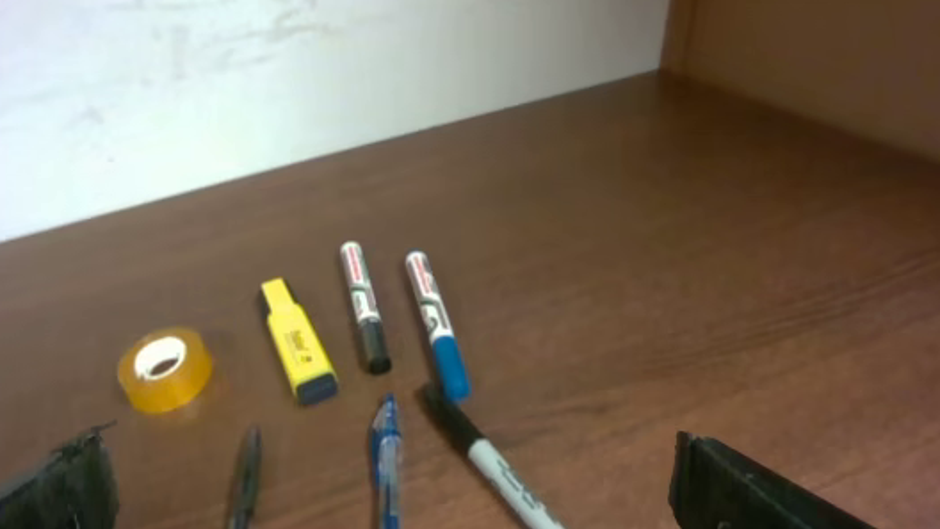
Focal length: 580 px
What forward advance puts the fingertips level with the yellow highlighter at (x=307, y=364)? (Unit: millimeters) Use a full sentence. The remaining forward travel before the fingers are even with the yellow highlighter at (x=307, y=364) is 209 mm.
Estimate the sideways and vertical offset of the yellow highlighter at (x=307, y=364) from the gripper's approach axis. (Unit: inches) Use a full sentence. In the end effector's frame, pointing the fingers straight at the yellow highlighter at (x=307, y=364) calls for a shift of 2.2 in to the left and 5.1 in down.
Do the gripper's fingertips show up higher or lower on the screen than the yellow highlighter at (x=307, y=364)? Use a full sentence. In the camera image, the gripper's fingertips appear lower than the yellow highlighter at (x=307, y=364).
